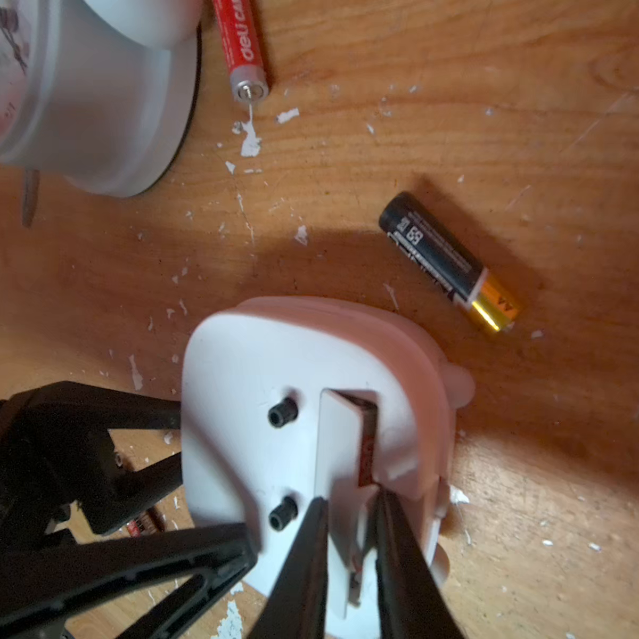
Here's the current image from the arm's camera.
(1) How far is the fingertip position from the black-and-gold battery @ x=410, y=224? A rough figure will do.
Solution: About 8 cm.
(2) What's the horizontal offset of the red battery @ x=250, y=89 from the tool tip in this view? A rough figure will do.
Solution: About 4 cm to the left.
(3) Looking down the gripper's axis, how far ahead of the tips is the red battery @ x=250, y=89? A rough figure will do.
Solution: About 9 cm along the axis.
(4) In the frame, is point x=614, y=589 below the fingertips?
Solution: Yes.
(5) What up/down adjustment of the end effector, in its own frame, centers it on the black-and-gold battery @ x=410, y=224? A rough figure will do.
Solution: Shift 6 cm up.
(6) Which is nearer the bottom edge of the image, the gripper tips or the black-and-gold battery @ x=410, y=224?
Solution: The gripper tips are closer to the bottom edge than the black-and-gold battery @ x=410, y=224.
